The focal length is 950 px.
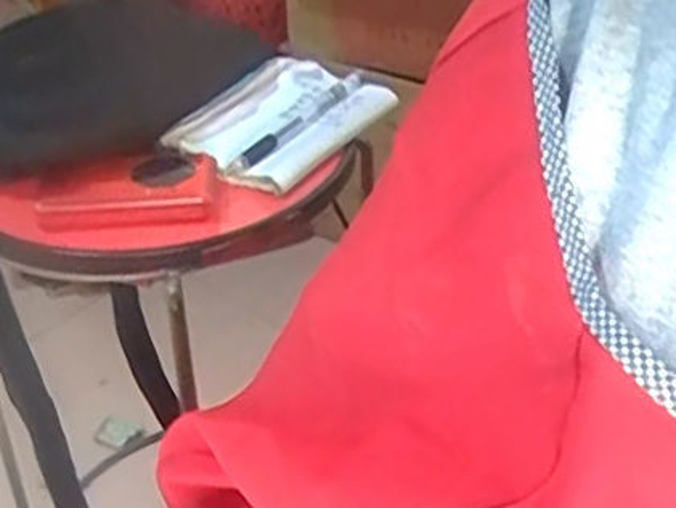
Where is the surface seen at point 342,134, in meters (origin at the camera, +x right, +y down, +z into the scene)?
(0.003, -0.083, 0.655)

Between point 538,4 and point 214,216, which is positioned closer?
point 538,4

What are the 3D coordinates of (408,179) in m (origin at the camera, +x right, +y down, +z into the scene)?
(0.026, -0.028, 0.351)

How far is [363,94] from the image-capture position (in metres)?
0.69

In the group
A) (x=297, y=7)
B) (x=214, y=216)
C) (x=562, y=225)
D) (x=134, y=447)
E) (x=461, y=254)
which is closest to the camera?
(x=562, y=225)

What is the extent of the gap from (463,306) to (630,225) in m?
0.07

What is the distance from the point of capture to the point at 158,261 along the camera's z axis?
0.56 meters

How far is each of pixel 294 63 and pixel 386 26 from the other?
16.90 inches

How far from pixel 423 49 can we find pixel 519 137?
856 mm

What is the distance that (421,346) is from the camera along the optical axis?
13.57 inches

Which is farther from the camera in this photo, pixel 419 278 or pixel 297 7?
pixel 297 7

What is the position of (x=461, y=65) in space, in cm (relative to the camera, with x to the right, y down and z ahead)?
(4.4, -6.7, 33.8)

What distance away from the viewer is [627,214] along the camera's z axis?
275 millimetres

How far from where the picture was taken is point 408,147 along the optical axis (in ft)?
1.18

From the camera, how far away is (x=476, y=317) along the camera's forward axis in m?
0.32

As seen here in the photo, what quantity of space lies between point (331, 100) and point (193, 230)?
6.58 inches

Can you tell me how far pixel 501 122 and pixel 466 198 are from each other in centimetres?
2.8

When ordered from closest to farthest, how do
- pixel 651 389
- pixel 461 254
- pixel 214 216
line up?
pixel 651 389 < pixel 461 254 < pixel 214 216

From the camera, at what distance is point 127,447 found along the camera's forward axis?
3.546 feet

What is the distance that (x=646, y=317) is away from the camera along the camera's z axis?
0.900ft

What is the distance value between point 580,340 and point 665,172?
0.171ft

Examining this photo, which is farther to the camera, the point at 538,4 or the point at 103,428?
the point at 103,428

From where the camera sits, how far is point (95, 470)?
105.9 centimetres
